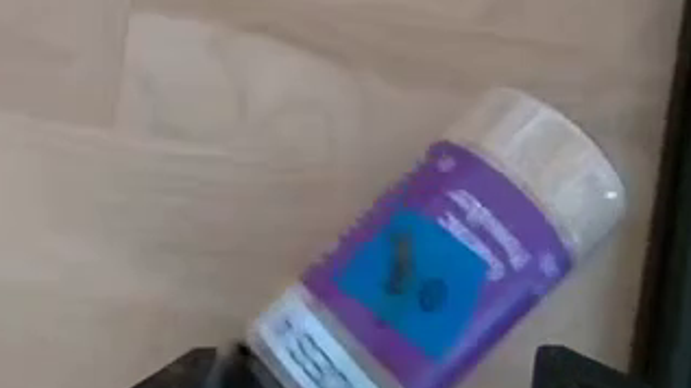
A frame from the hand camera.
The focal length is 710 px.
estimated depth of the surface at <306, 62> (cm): 20.1
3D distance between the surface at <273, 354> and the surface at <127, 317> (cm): 5.4
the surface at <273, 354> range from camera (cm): 15.9
